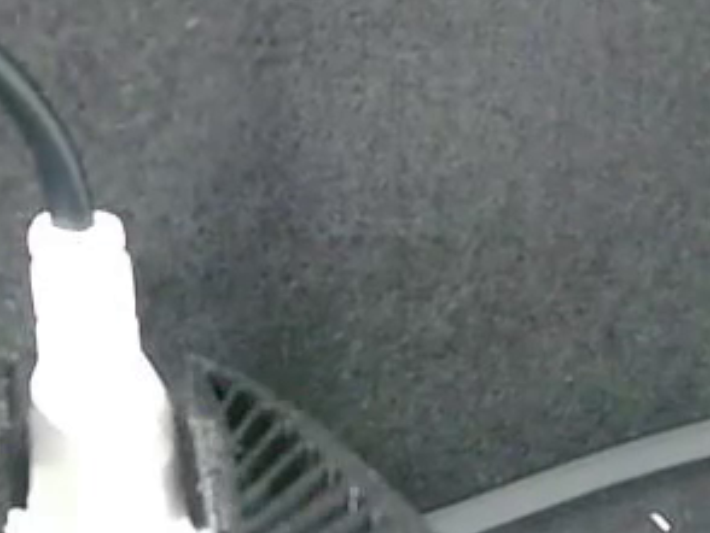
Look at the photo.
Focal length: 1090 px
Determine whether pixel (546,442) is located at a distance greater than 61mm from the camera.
yes

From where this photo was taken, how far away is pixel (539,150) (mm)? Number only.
144

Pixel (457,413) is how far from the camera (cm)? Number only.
14.5

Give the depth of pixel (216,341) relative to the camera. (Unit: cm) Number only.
14.1

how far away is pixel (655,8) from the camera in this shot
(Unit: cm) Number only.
14.5

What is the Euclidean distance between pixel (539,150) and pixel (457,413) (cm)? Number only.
3.5

